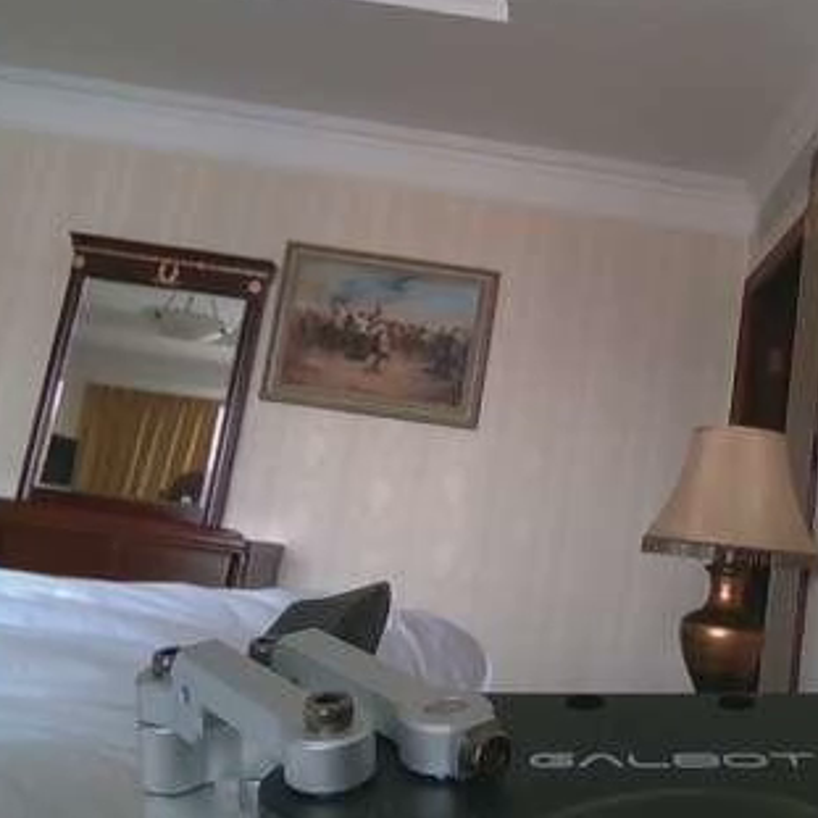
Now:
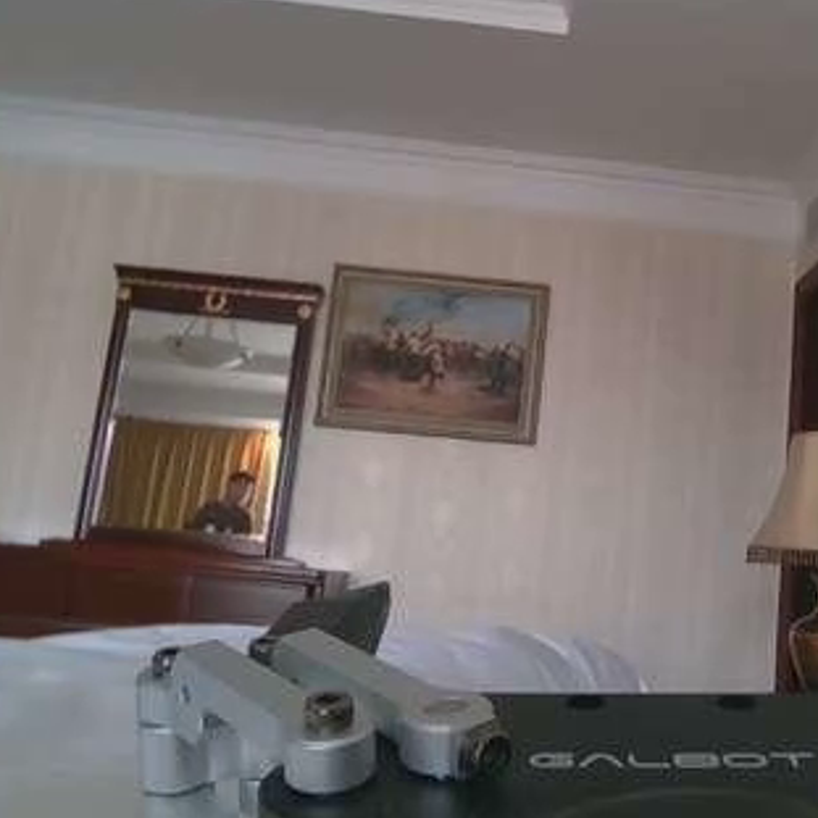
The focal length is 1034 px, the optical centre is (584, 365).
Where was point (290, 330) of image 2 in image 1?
[240, 304]
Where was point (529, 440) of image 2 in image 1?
[471, 424]
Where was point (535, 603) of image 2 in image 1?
[466, 585]
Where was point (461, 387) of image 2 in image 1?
[406, 369]
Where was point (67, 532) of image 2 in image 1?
[9, 492]
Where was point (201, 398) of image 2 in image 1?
[154, 366]
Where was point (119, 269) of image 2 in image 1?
[75, 237]
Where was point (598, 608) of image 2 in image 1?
[529, 594]
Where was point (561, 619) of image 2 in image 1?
[492, 602]
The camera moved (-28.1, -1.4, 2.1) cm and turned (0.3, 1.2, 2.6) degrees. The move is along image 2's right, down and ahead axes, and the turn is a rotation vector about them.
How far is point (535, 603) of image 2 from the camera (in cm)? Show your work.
In image 1: (466, 585)
Lens distortion: small
Without the rotation = (466, 585) rotated by (-0.3, -1.2, -2.6) degrees = (454, 597)
Shift in x = 454 - 535 = -81 px
Pixels from centre = 454 - 584 = -130 px
Depth = (focal length * move right - pixels from centre * move ahead) / shift = (1034 * (-28.1) - (-130) * 2.1) / (-81) = (-29055.4 - (-273)) / (-81) = -28782.4 / (-81) = 355.3 cm
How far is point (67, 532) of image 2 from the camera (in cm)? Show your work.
In image 1: (9, 492)
Lens distortion: small
Without the rotation = (9, 492) rotated by (-0.3, -1.2, -2.6) degrees = (-14, 526)
Shift in x = -14 - 67 = -81 px
Pixels from centre = -14 - 584 = -598 px
Depth = (focal length * move right - pixels from centre * move ahead) / shift = (1034 * (-28.1) - (-598) * 2.1) / (-81) = (-29055.4 - (-1255.8)) / (-81) = -27799.6 / (-81) = 343.2 cm
